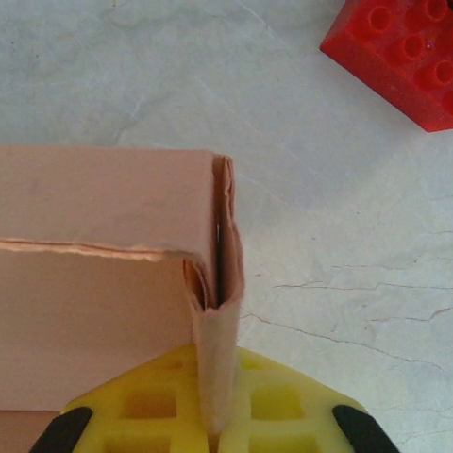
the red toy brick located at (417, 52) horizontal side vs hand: Right.
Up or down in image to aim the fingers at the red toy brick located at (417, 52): Up.
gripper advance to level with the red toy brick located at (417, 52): 0.081 m.
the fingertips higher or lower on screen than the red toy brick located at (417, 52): Lower.
